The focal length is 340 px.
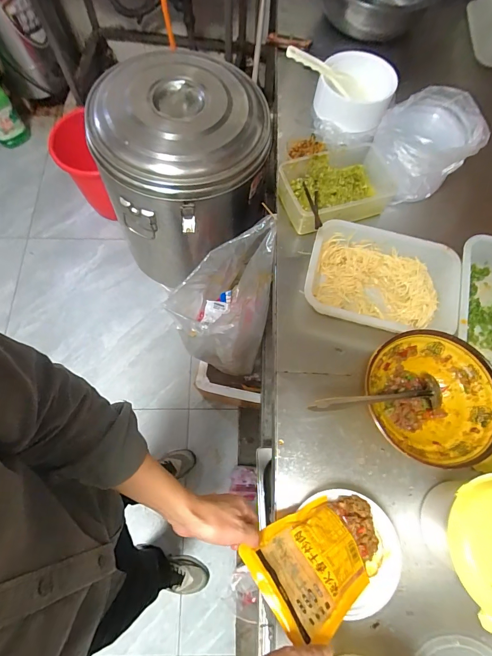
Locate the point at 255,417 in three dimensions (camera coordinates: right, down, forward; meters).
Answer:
(0.034, 0.357, 1.323)

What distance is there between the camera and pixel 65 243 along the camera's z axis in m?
1.632

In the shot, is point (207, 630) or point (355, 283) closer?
point (355, 283)

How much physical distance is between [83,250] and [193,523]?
60.83 inches

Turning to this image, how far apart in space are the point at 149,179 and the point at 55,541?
67.1cm

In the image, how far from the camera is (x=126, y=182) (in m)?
0.744

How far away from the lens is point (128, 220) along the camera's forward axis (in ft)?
2.800

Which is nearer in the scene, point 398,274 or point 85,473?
point 85,473

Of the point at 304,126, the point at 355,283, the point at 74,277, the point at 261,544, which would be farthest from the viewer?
the point at 74,277

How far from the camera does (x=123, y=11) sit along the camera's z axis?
185.1 cm

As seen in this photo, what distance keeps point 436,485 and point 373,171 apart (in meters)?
0.665

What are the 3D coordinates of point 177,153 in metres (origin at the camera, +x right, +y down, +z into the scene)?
(-0.147, -0.366, 0.725)

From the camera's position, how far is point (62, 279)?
155.4cm

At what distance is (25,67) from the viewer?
177.1 cm

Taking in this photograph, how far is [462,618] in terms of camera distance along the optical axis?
0.519 m

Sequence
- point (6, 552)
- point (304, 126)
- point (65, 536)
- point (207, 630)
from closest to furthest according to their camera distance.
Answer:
1. point (6, 552)
2. point (65, 536)
3. point (304, 126)
4. point (207, 630)

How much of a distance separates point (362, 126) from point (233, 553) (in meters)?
1.371

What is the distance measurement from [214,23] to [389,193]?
6.012 feet

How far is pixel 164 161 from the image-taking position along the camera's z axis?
2.398 ft

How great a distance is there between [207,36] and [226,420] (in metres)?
2.067

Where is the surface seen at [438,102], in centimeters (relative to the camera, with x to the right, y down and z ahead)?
(41.3, -48.7, 76.0)

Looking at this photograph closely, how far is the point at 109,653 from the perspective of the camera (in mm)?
1053

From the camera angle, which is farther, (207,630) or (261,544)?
(207,630)
